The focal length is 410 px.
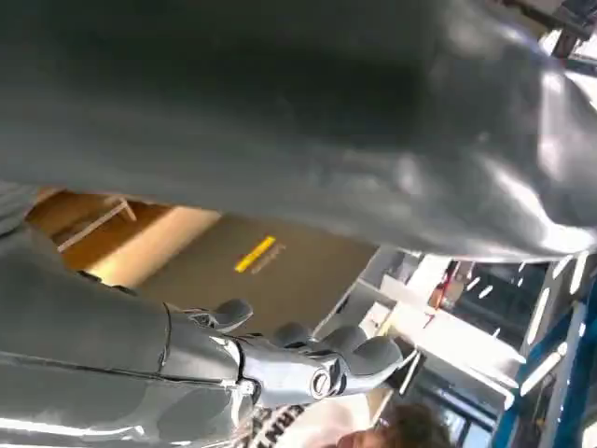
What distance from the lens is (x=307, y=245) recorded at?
540 mm

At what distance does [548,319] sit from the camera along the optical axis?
17.975 ft

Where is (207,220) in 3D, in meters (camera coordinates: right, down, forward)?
(-0.135, -0.005, 0.603)

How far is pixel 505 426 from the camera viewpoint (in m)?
5.017

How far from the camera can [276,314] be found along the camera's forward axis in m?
0.453

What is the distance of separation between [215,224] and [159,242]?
109mm

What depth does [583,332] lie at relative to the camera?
15.726ft

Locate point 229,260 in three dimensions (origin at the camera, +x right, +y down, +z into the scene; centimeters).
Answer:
(-9.2, 4.9, 54.2)

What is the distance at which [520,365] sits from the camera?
211.11 inches

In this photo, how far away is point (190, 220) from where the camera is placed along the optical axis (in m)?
0.565

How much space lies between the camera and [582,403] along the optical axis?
4285 millimetres

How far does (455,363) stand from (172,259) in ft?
18.621

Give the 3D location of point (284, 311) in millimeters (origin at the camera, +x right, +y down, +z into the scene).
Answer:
(-15, 98, 454)

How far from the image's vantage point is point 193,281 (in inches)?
20.51
